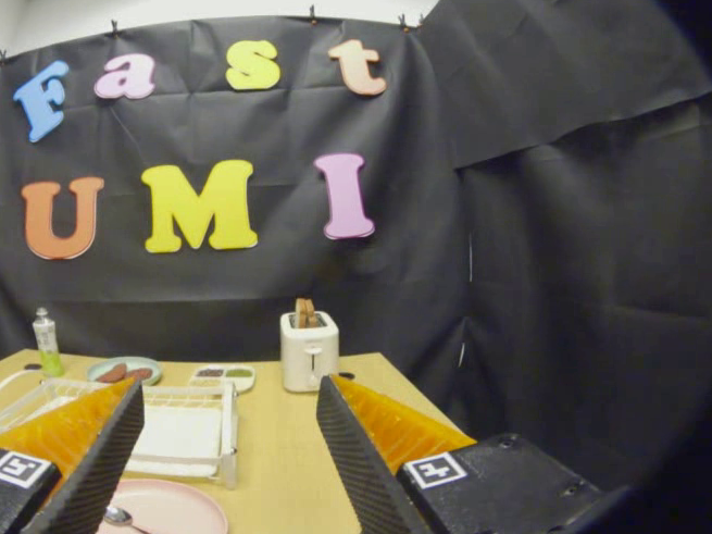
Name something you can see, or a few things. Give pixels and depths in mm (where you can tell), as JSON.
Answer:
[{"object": "dish rack", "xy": [183, 432], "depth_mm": 488}, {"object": "wooden table", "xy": [280, 488], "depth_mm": 378}, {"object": "pink plate", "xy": [172, 521]}]

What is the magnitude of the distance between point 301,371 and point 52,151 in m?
1.126

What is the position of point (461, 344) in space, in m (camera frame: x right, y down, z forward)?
(0.415, 0.323, 1.249)

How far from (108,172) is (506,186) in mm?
1259

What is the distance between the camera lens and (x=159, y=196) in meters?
0.929

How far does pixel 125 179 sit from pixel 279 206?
0.507 metres

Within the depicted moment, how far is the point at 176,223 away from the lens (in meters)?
0.956

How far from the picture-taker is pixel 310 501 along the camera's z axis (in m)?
0.352

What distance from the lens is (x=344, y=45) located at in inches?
42.93

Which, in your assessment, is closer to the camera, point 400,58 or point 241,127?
point 241,127

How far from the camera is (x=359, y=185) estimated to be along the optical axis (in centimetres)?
112.2

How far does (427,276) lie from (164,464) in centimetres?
99.6

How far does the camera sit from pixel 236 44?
97.7 centimetres

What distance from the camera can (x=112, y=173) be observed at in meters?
0.867

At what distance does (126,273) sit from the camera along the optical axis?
0.901 metres

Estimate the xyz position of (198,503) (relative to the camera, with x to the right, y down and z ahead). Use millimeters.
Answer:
(-157, 349, 310)

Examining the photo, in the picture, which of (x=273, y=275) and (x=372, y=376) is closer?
(x=372, y=376)
